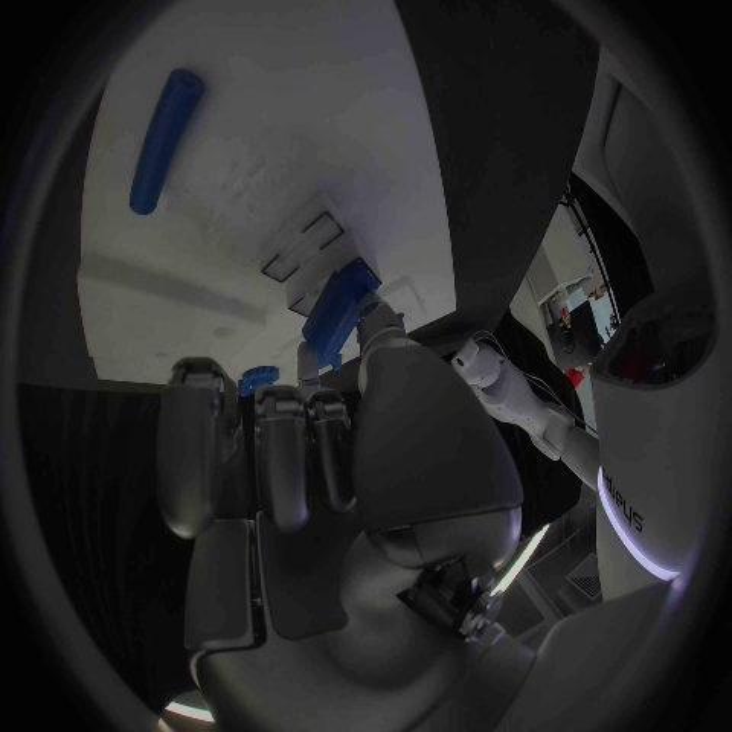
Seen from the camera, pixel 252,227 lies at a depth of 10.0 cm.
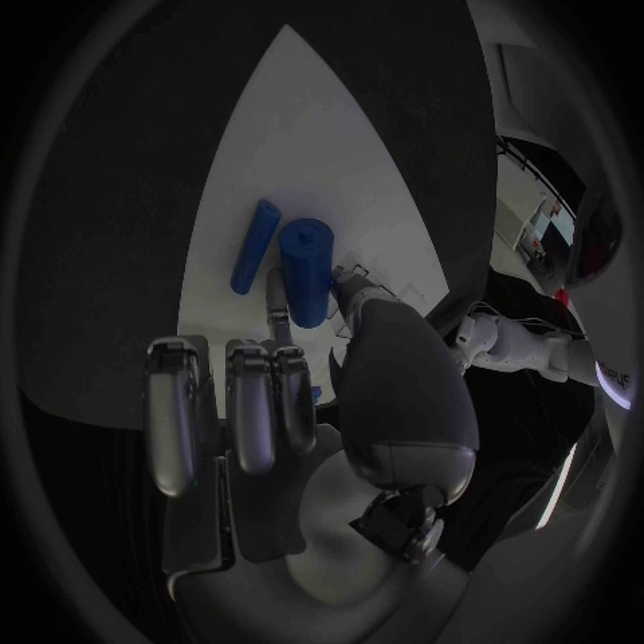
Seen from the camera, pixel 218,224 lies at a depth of 9.1 cm.
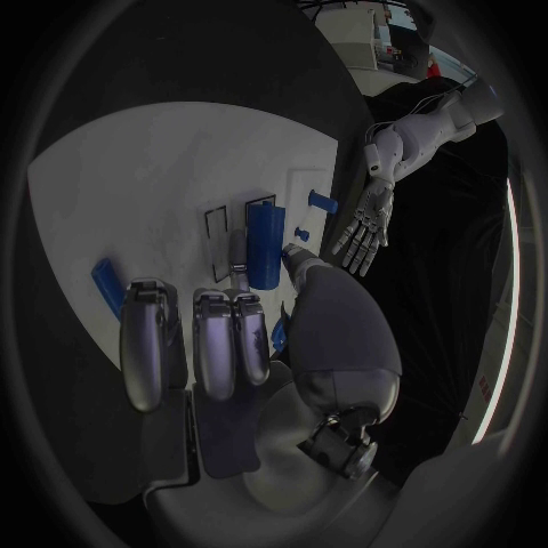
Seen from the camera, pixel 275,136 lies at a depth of 13.4 cm.
